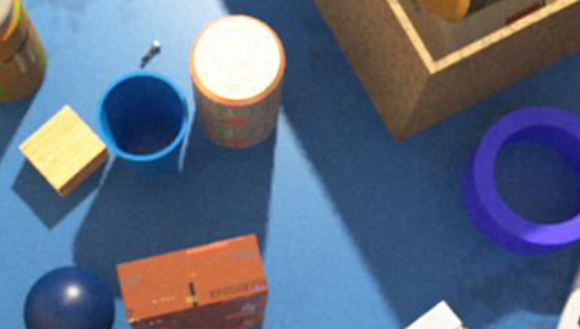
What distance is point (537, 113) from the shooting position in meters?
0.850

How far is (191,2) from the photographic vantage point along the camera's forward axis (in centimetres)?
91.2

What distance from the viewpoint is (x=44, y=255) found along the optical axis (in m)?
0.856

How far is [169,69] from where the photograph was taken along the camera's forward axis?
89.7cm

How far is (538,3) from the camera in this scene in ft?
2.748

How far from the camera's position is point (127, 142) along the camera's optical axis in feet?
2.876

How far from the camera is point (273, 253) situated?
0.864m

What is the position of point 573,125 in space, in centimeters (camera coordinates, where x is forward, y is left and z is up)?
(84.9, -21.0, 2.9)

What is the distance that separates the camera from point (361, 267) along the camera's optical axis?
86.5cm

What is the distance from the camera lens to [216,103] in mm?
772
